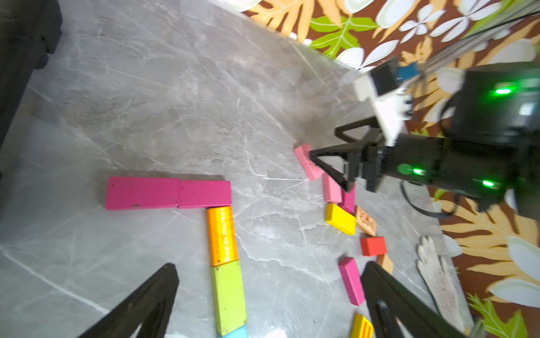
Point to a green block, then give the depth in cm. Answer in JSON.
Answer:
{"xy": [229, 297], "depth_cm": 20.2}

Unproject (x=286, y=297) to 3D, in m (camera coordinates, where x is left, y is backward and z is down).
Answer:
(-0.024, -0.252, 0.162)

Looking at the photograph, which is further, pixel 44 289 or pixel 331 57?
pixel 331 57

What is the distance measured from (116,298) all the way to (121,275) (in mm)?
17

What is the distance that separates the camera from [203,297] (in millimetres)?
202

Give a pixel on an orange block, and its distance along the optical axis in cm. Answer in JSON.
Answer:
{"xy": [222, 235], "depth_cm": 21.6}

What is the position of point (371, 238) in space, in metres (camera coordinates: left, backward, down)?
(-0.195, -0.360, 0.127)

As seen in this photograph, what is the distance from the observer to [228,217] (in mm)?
225

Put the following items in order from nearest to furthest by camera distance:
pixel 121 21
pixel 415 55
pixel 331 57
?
pixel 121 21 → pixel 331 57 → pixel 415 55

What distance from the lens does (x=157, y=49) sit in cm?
25.3

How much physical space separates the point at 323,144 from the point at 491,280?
639mm

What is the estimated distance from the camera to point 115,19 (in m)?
0.234

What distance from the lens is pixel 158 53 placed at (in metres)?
0.252

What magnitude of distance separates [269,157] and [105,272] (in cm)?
22.4

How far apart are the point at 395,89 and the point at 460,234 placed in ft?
2.156

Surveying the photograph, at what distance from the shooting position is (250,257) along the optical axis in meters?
0.241

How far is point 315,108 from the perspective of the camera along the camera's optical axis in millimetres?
408

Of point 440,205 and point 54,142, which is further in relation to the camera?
point 440,205

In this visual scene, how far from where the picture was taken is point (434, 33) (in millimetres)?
537
